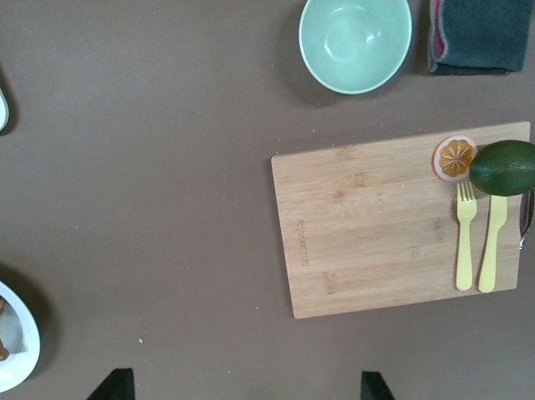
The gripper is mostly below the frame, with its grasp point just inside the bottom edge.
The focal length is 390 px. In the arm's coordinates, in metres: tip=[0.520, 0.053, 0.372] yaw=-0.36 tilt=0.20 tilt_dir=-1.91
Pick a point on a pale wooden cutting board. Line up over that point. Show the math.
Pale wooden cutting board: at (375, 229)
Going straight down, the gripper lands at: (263, 197)
Gap right in the image ≈ 0.151 m
Gap up in the image ≈ -0.044 m
Image right, in the arm's axes = (cos(yaw), sin(yaw)) = (cos(-0.36), sin(-0.36)) = (0.936, -0.352)
Image up, in the arm's axes = (-sin(yaw), cos(yaw)) = (0.352, 0.936)
Move = gap right × image right + gap up × image up = 0.151 × (0.936, -0.352) + (-0.044) × (0.352, 0.936) = (0.126, -0.094) m
New position = tip + move = (0.520, 0.053) + (0.126, -0.094) = (0.646, -0.041) m
Distance to move = √(0.126² + (-0.094)²) = 0.157 m
Lined up to begin with (within 0.02 m)? 0.157 ≥ 0.02, so no
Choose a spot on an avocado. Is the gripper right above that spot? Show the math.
Avocado: at (510, 166)
Going straight down, the gripper lands at: (263, 197)
Gap right in the image ≈ 0.284 m
Gap up in the image ≈ 0.048 m
Image right, in the arm's axes = (cos(yaw), sin(yaw)) = (cos(-0.36), sin(-0.36)) = (0.936, -0.352)
Image up, in the arm's axes = (-sin(yaw), cos(yaw)) = (0.352, 0.936)
Move = gap right × image right + gap up × image up = 0.284 × (0.936, -0.352) + 0.048 × (0.352, 0.936) = (0.283, -0.055) m
New position = tip + move = (0.520, 0.053) + (0.283, -0.055) = (0.803, -0.002) m
Distance to move = √(0.283² + (-0.055)²) = 0.288 m
Lined up (within 0.02 m)? 0.288 ≥ 0.02, so no
